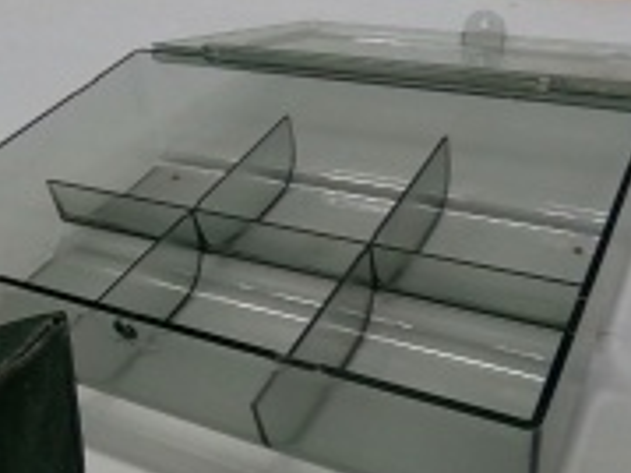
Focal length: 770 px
### I need to know: is pixel (x=569, y=47) over 60 cm from the camera?
A) No
B) Yes
A) No

### Please give distance of pixel (x=375, y=195) from pixel (x=491, y=181).
A) 4.1 cm
B) 2.6 cm
A) 4.1 cm

### please estimate depth for pixel (x=389, y=358)
A) 12.2 cm
B) 20.4 cm
B) 20.4 cm

### I'm checking: pixel (x=491, y=181) further than 40 cm from the camera?
A) Yes
B) No
B) No

### What's the camera depth reading for pixel (x=452, y=135)?
A) 14.4 cm
B) 24.7 cm
B) 24.7 cm

